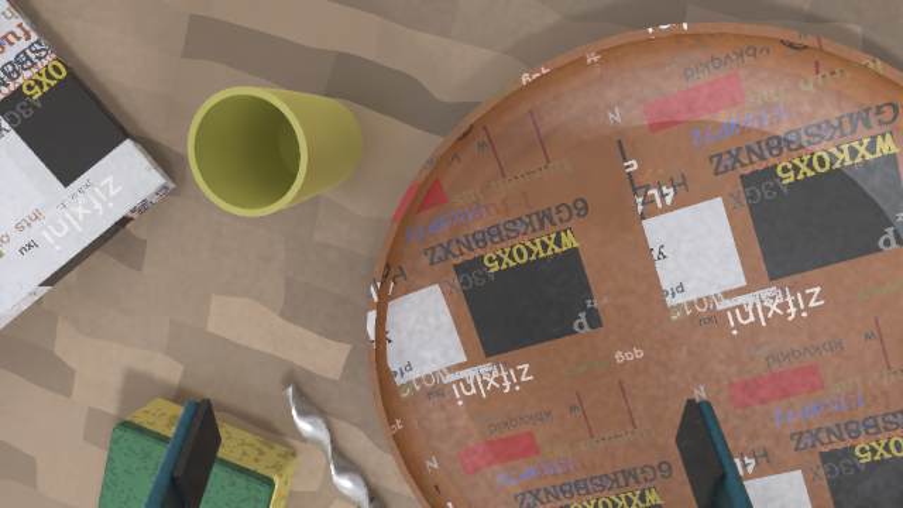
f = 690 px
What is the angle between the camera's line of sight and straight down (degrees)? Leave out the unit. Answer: 16
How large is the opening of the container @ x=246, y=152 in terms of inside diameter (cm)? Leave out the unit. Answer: 3
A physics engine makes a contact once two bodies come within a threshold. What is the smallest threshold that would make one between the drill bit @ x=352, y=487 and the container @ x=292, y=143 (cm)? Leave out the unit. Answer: 7
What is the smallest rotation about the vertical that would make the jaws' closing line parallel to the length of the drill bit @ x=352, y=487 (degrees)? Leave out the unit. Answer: 57
